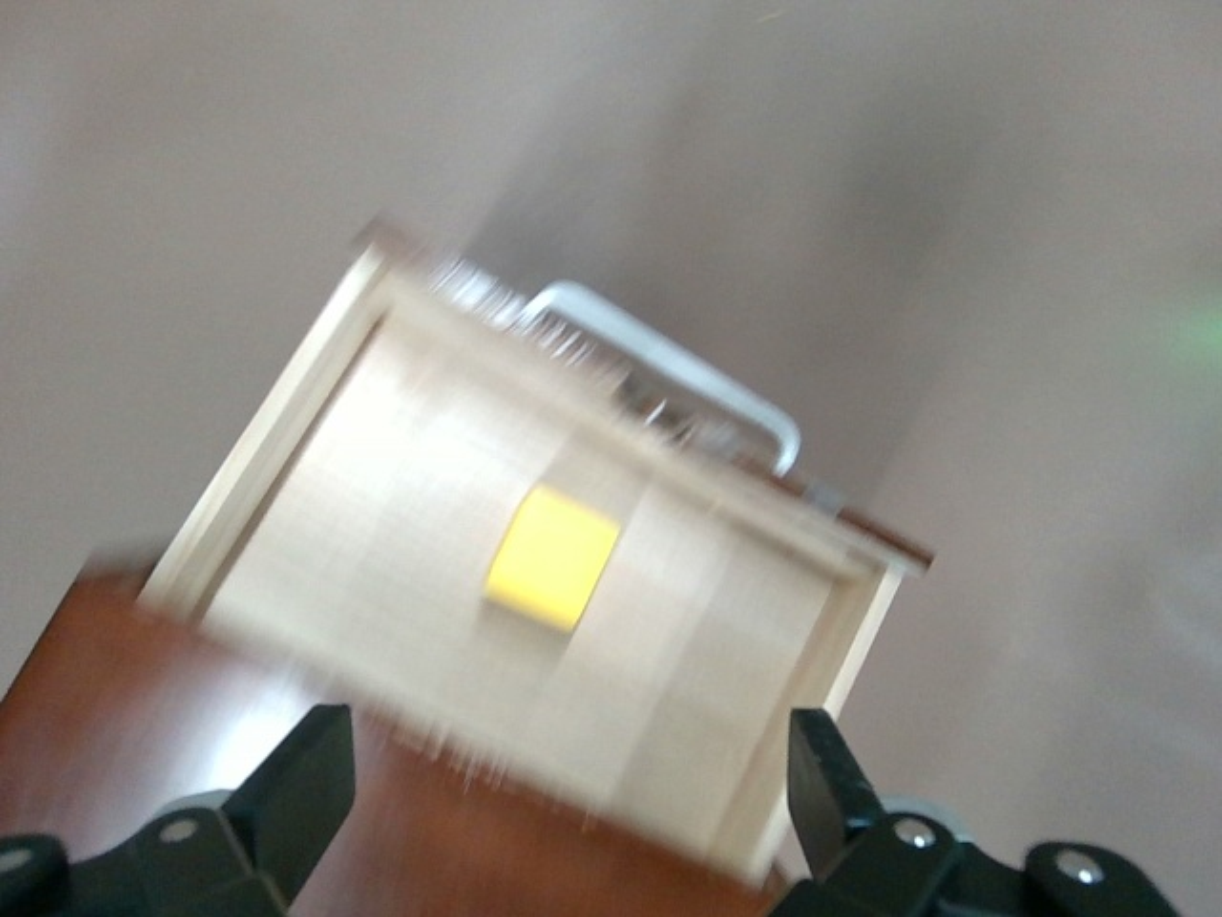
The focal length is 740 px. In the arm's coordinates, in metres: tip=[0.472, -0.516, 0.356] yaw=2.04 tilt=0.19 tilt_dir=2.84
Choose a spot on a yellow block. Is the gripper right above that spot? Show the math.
Yellow block: at (548, 562)
Spot straight below the gripper: (543, 614)
Gap right in the picture: about 0.004 m
Gap up in the picture: about 0.025 m
Picture right, in the arm's axes = (cos(yaw), sin(yaw)) = (cos(2.04), sin(2.04)) = (-0.452, 0.892)
Picture up, in the arm's axes = (-sin(yaw), cos(yaw)) = (-0.892, -0.452)
Move = gap right * picture right + gap up * picture up = 0.004 * (-0.452, 0.892) + 0.025 * (-0.892, -0.452) = (-0.024, -0.008) m
Goal = tip + move = (0.472, -0.516) + (-0.024, -0.008) = (0.448, -0.524) m
Distance to move = sqrt((-0.024)^2 + (-0.008)^2) = 0.025 m
Lined up (within 0.02 m)? 0.025 >= 0.02, so no
